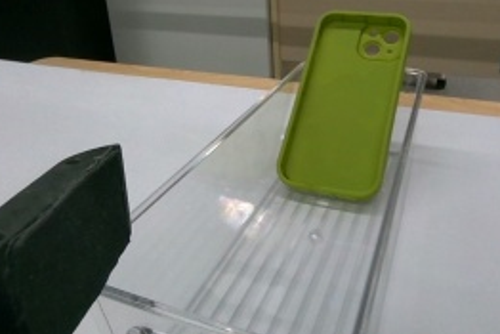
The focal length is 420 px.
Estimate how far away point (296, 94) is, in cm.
31.9
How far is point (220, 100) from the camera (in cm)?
47.1
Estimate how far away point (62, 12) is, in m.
1.485
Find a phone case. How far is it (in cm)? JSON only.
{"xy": [333, 155], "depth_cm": 29.8}
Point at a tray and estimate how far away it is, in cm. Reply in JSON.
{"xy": [247, 281], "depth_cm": 22.4}
